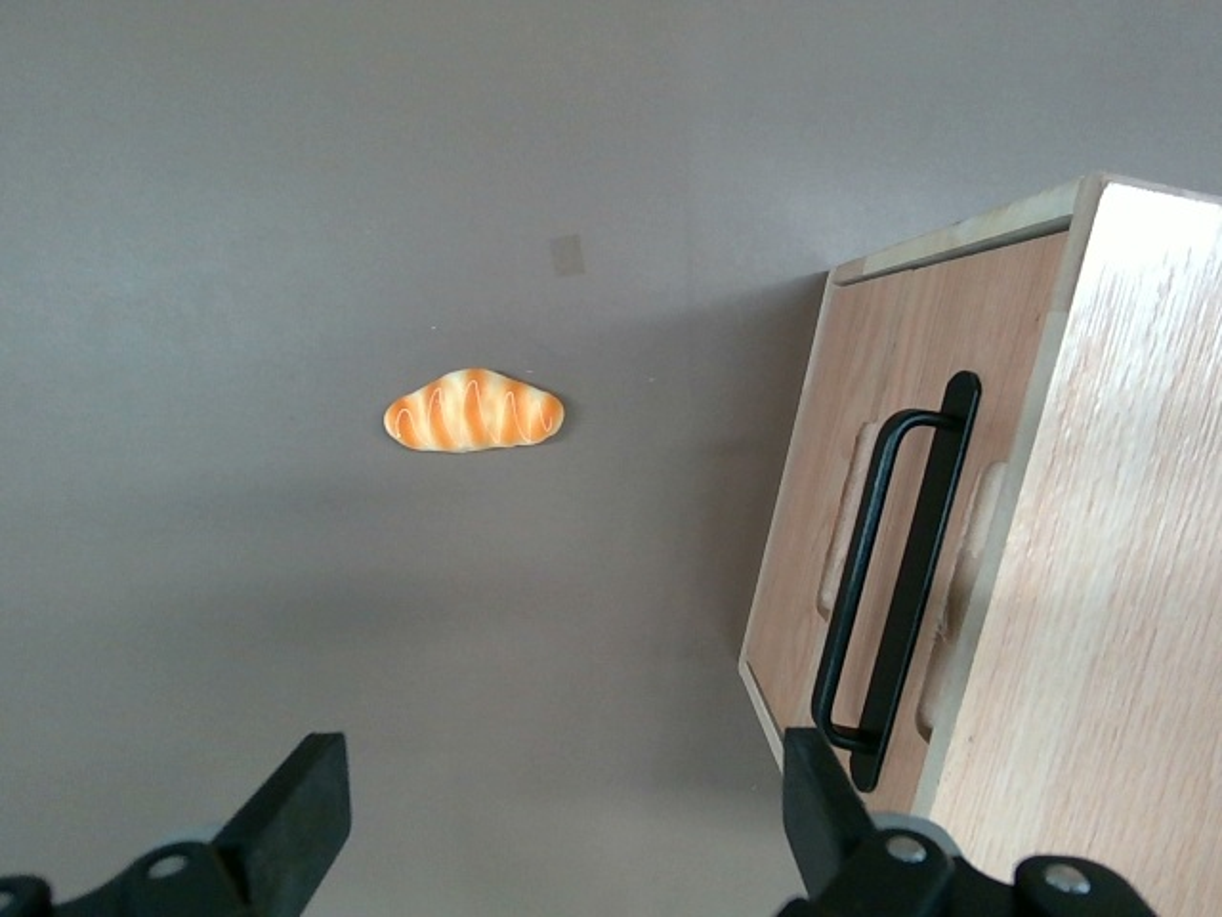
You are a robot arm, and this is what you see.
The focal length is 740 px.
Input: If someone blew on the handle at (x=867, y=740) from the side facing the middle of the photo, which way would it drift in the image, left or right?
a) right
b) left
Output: a) right
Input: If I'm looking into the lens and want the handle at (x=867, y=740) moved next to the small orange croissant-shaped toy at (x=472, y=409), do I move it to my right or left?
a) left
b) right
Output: b) right
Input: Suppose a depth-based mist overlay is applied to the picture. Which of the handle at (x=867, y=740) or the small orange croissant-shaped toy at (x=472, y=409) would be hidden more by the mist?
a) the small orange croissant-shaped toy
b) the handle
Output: a) the small orange croissant-shaped toy
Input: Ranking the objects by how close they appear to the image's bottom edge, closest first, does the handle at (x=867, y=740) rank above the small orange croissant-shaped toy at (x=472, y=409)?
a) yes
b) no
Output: a) yes
